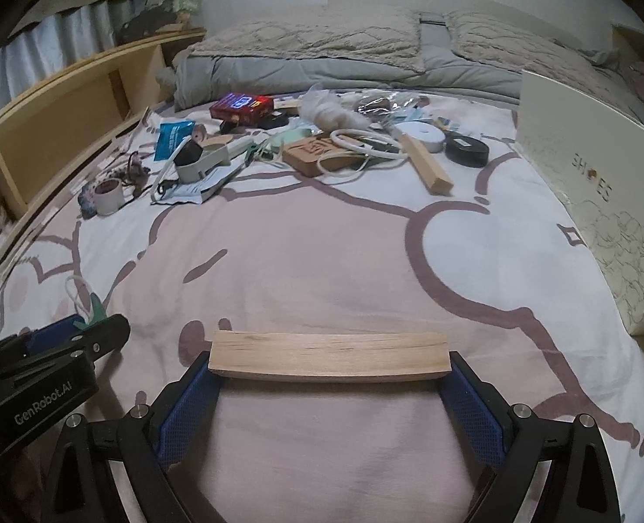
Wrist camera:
Can you tell how far the spot at pixel (286, 163) is from the camera?
=> That's 258 millimetres.
Which is more close to camera, the spot at pixel (487, 309) or the spot at pixel (238, 148)?
=> Going with the spot at pixel (487, 309).
Checking: how far is the spot at pixel (492, 352) from my camera right now?
=> Around 99 millimetres.
depth of the spot at pixel (472, 186)
=> 201 millimetres, roughly.
What is the Euclidean distance between the spot at pixel (492, 352) and the spot at pixel (261, 424)?
=> Looks like 105 millimetres.
I'd like the distance from the camera to the spot at pixel (211, 261).
=> Depth: 163 millimetres.
Distance of the spot at pixel (261, 424) from the lens?
=> Somewhere near 91 millimetres.
